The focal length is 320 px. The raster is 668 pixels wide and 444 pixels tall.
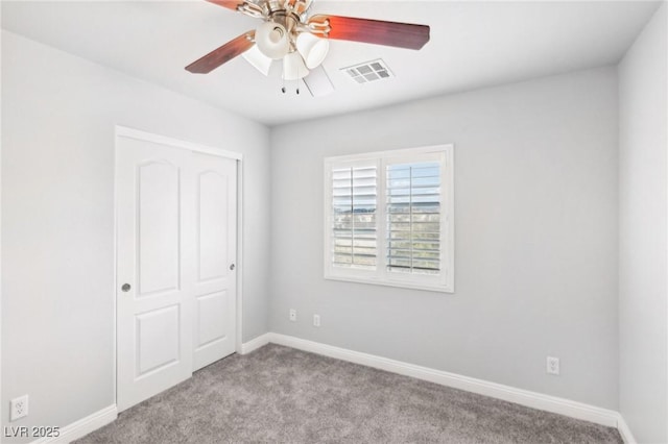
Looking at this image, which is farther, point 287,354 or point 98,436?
point 287,354

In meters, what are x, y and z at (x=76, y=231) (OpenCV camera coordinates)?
(-1.72, 0.07, 2.17)

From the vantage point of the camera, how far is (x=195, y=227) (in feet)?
10.0

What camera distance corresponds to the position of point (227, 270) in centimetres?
340

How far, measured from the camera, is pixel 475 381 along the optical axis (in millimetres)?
2705

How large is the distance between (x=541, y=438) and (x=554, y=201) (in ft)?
5.36

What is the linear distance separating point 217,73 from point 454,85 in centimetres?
187

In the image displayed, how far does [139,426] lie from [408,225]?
2583 mm

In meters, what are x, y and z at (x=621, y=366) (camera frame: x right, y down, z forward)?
(1.96, 0.99, 2.21)

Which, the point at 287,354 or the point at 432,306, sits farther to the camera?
the point at 287,354

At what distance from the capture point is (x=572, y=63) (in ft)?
7.31

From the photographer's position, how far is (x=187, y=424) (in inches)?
89.9

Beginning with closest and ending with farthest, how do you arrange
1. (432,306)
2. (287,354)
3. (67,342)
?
(67,342), (432,306), (287,354)

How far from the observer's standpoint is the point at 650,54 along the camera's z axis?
5.80ft

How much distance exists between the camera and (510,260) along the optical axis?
257 centimetres

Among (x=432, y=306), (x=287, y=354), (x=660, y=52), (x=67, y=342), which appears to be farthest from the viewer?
(x=287, y=354)

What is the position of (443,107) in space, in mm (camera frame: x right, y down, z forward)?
(957, -1003, 2842)

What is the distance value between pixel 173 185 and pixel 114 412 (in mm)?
1783

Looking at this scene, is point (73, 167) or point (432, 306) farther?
point (432, 306)

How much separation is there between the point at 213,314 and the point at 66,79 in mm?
2235

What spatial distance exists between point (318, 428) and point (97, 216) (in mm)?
2155

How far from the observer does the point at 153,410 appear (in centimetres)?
246

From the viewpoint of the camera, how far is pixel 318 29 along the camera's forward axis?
1.39 metres
